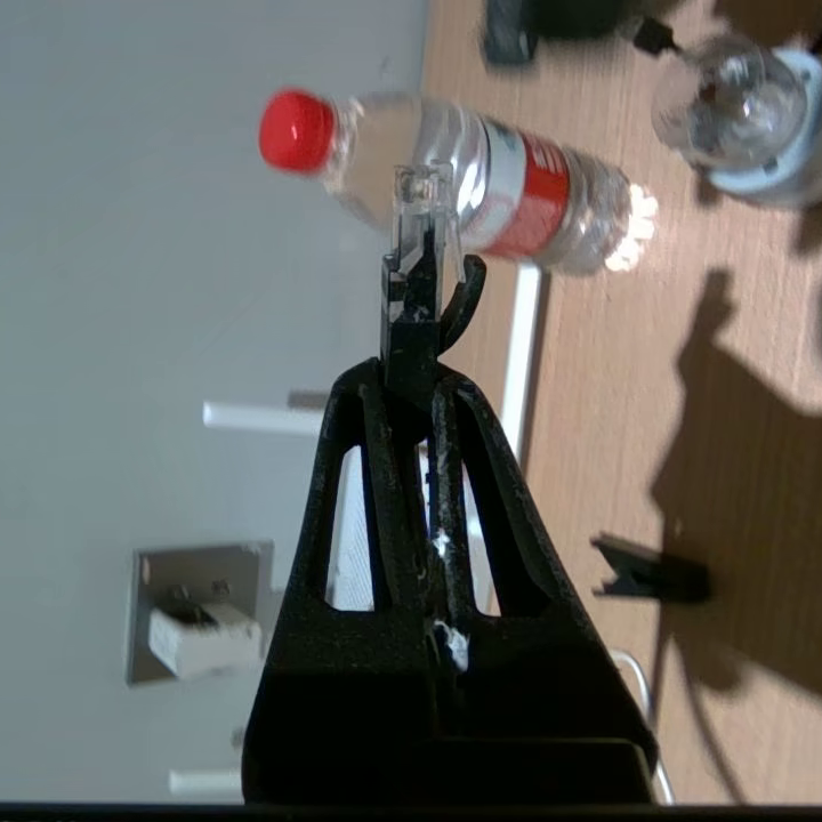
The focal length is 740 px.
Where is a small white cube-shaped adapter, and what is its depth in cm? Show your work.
Location: (209, 643)
Edge pixels: (202, 605), (208, 673)
Span in the image = √((208 − 202)² + (673 − 605)²) = 68 px
Actual span ≈ 4.5 cm
Depth = focal length × actual span / span in the image = 740 × 4.5 / 68 = 49.0 cm
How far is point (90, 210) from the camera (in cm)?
45.1
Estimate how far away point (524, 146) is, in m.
0.368
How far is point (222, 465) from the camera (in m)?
0.518
